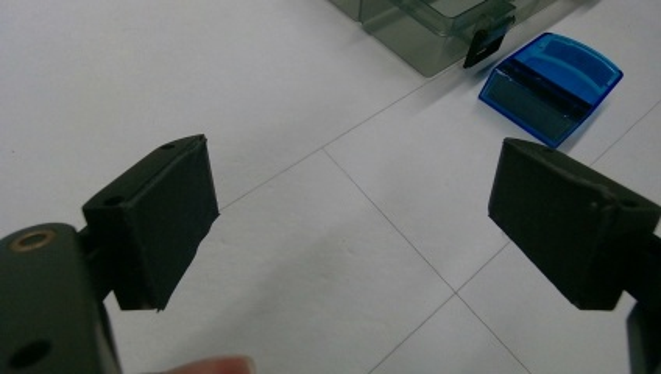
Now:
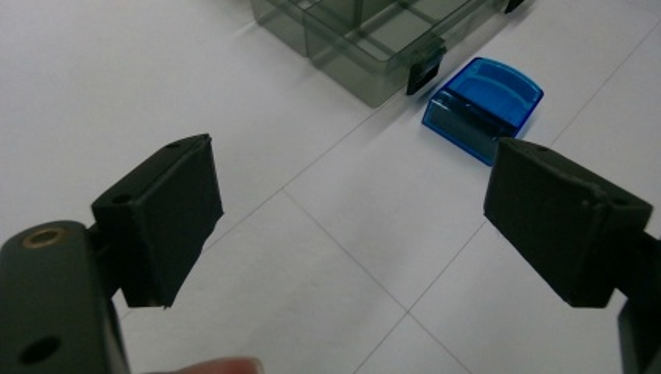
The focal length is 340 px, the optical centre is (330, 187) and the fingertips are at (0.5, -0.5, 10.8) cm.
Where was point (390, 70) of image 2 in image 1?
[455, 30]
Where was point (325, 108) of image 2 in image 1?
[373, 73]
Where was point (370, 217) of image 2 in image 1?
[417, 186]
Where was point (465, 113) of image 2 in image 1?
[534, 87]
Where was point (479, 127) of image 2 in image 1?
[549, 102]
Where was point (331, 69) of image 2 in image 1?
[384, 34]
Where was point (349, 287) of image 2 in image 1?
[390, 258]
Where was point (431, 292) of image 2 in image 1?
[482, 274]
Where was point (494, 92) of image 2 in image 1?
[562, 73]
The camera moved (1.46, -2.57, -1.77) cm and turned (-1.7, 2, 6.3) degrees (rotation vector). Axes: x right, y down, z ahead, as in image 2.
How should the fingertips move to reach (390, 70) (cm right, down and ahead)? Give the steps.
Same point in image 1: (455, 30)
Lens distortion: small
Without the rotation = (455, 30) rotated by (1.7, -2, -6.3) degrees = (425, 7)
Parallax in y = 7 - 70 = -63 px
Pixels from centre = 7 - 187 = -180 px
Depth = (focal length * move down - pixels from centre * move ahead) / parallax = (340 * (-2.57) - (-180) * (-1.77)) / (-63) = (-873.8 - 318.6) / (-63) = -1192.4 / (-63) = 18.9 cm
Right of the camera = (x - centre x) * depth / focal length = (390 - 330) * 18.9 / 340 = 3.3 cm
Down from the camera = (y - centre y) * depth / focal length = (70 - 187) * 18.9 / 340 = -6.5 cm
From the fingertips = (right, down, depth) - fingertips = (3.3, -6.5, 18.9) - (0.5, -0.5, 10.8) = (2.8, -6.0, 8.1) cm
Between the fingers? no
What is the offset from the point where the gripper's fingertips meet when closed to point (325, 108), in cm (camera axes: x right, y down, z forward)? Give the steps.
Same point in image 1: (373, 73)
Lens distortion: small
Without the rotation = (373, 73) rotated by (1.7, -2, -6.3) degrees = (348, 59)
Parallax in y = 59 - 108 = -49 px
Pixels from centre = 59 - 187 = -128 px
Depth = (focal length * move down - pixels from centre * move ahead) / parallax = (340 * (-2.57) - (-128) * (-1.77)) / (-49) = (-873.8 - 226.56) / (-49) = -1100.36 / (-49) = 22.5 cm
Right of the camera = (x - centre x) * depth / focal length = (325 - 330) * 22.5 / 340 = -0.3 cm
Down from the camera = (y - centre y) * depth / focal length = (108 - 187) * 22.5 / 340 = -5.2 cm
From the fingertips = (right, down, depth) - fingertips = (-0.3, -5.2, 22.5) - (0.5, -0.5, 10.8) = (-0.8, -4.7, 11.7) cm
Between the fingers? no
